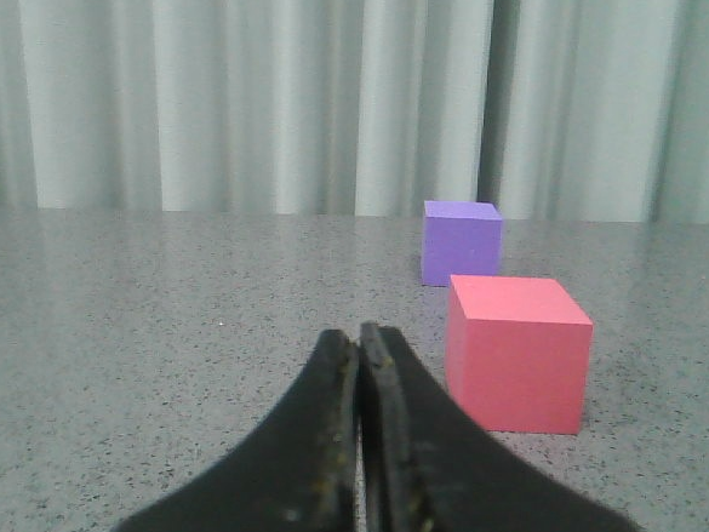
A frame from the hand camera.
**Depth of the purple block at pixel (462,242) from the viewer?
A) 480mm
B) 275mm
C) 836mm**
A)

**What's the camera depth reading for the red block at pixel (514,352)?
A) 289mm
B) 492mm**
A)

**What's the distance between pixel (468,314) and the purple block at pixel (462,242)?
A) 62mm
B) 111mm
C) 35mm
D) 198mm**
D)

